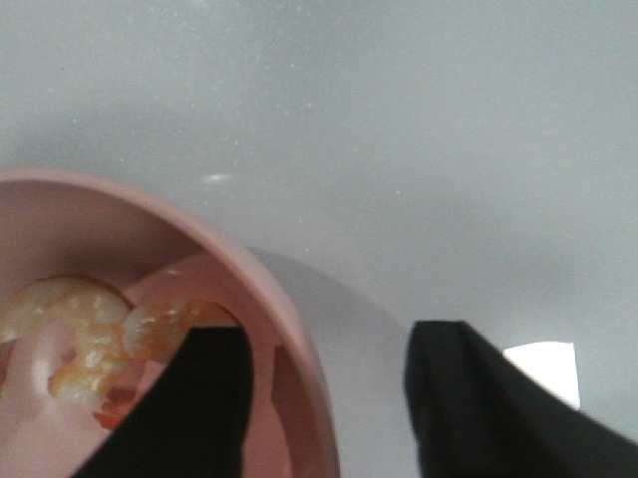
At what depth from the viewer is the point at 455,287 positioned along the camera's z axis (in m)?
0.149

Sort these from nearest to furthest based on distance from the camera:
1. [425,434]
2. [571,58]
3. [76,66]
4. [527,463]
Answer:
[527,463] → [425,434] → [571,58] → [76,66]

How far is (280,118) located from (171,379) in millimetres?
92

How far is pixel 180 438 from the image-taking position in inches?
2.90

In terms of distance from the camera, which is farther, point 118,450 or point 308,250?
point 308,250

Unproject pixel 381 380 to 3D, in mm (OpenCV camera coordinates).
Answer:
(20, 48, 155)

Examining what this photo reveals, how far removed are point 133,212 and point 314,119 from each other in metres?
0.060

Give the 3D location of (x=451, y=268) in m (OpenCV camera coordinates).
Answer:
(0.041, 0.012, 0.149)

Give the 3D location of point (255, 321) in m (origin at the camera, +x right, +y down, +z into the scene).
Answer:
(-0.018, 0.028, 0.145)

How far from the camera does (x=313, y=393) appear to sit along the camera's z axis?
141 mm

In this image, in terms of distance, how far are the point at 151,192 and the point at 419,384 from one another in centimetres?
10.6

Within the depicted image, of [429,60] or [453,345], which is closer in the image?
[453,345]

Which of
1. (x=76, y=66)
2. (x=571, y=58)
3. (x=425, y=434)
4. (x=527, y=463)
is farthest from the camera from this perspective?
(x=76, y=66)

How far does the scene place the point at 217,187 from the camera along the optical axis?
0.158m

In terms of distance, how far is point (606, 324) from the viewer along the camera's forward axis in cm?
14.2

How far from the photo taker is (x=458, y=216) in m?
0.147

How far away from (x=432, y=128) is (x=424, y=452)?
0.297 feet

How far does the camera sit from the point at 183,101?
15.9 centimetres

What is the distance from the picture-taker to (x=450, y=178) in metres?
0.147

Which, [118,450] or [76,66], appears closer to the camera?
[118,450]

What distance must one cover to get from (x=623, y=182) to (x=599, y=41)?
40 mm

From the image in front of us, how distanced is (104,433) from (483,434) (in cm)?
13.1

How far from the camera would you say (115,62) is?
6.37 inches
